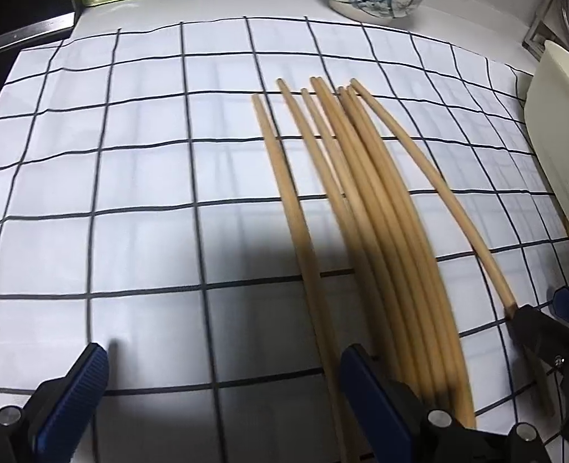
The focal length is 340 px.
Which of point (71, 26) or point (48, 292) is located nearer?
point (48, 292)

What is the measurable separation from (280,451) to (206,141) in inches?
5.72

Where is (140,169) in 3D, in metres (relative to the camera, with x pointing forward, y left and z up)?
(0.151, 0.068, 0.031)

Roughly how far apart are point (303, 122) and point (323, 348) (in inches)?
4.68

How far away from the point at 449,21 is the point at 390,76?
0.874ft

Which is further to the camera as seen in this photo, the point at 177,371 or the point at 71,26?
the point at 71,26

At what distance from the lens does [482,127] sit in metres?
0.229

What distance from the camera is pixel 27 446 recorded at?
0.048m

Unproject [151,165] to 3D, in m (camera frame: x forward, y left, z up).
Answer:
(0.154, 0.063, 0.033)

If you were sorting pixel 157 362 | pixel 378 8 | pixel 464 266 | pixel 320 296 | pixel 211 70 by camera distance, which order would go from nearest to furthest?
pixel 157 362 → pixel 320 296 → pixel 464 266 → pixel 211 70 → pixel 378 8

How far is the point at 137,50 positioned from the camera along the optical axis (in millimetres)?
191

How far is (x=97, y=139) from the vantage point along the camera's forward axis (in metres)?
0.156

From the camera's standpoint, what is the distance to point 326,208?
0.524 feet

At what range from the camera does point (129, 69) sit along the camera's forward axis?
0.183 meters

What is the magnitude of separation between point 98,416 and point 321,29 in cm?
27.6

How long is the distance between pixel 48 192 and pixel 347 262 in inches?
5.68

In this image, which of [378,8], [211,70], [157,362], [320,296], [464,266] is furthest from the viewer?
[378,8]

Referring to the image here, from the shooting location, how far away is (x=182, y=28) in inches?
8.03

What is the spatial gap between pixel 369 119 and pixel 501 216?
103 mm

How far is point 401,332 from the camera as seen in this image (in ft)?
0.441

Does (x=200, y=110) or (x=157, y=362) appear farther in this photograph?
(x=200, y=110)

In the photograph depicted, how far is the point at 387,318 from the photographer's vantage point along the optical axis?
0.453 ft

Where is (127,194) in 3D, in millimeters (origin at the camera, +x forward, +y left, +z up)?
(143, 71, 18)
